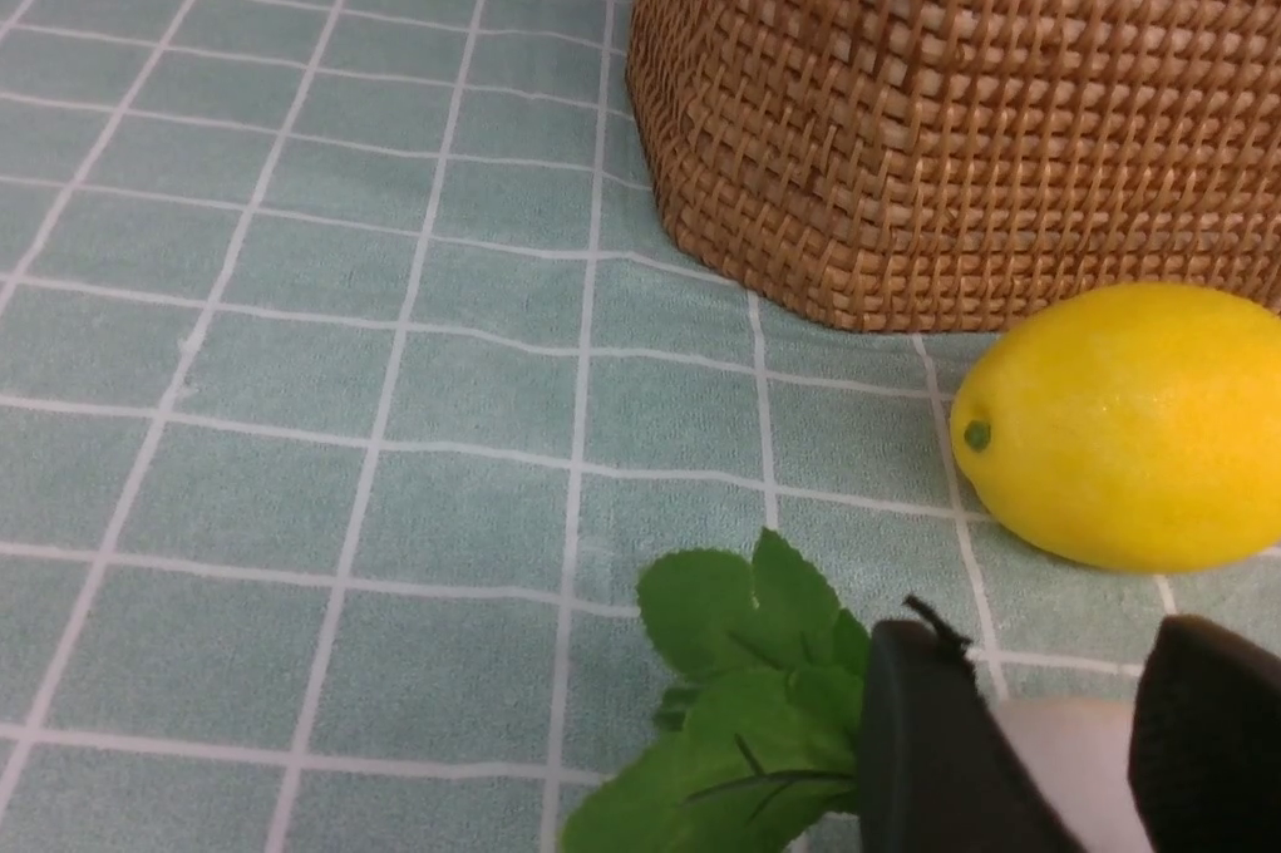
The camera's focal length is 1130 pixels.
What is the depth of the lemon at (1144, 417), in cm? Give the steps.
Real span ≈ 6.3 cm
Endpoints: (1144, 282), (1144, 572)
Span in the image = 572 - 282 = 290 px
Depth = focal length × real span / span in the image = 1130 × 6.3 / 290 = 24.5 cm
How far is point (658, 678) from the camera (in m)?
0.23
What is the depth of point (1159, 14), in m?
0.26
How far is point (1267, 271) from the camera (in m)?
0.33
